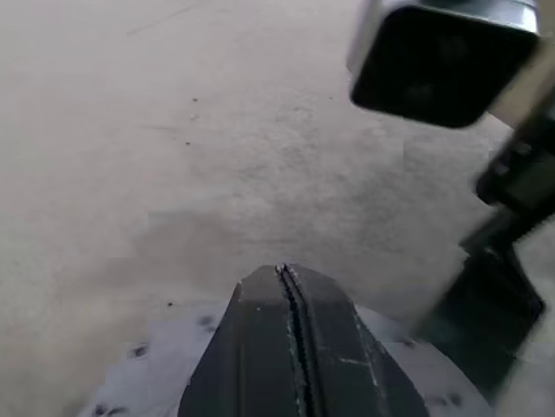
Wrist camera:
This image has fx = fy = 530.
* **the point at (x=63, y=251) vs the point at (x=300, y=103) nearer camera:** the point at (x=63, y=251)
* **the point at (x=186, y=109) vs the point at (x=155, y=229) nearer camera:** the point at (x=155, y=229)
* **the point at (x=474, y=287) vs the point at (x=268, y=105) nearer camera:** the point at (x=474, y=287)
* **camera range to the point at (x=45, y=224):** 7 inches
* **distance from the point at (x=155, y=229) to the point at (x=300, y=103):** 5 inches
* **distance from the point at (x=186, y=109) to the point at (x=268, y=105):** 2 inches
